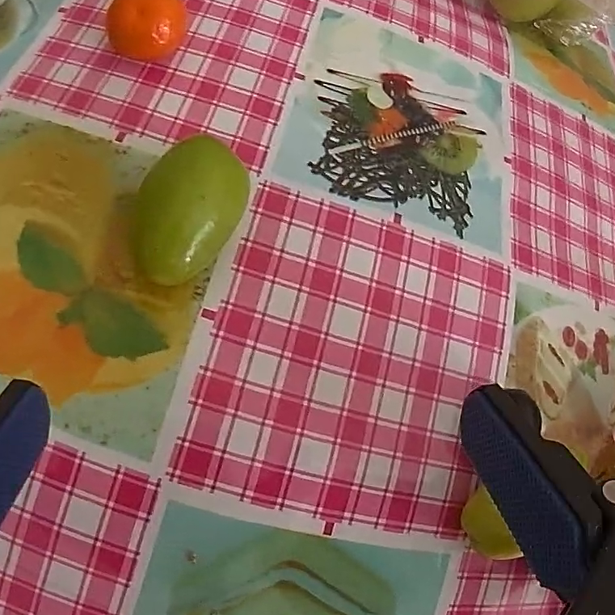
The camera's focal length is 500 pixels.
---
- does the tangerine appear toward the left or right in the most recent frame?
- Left.
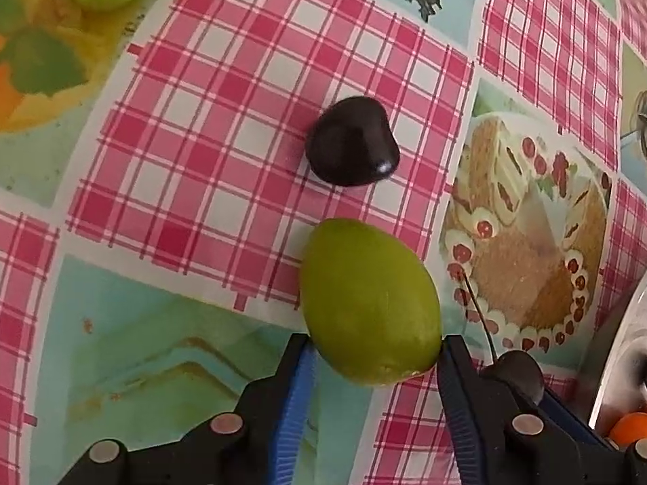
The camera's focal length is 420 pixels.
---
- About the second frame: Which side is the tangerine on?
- Right.
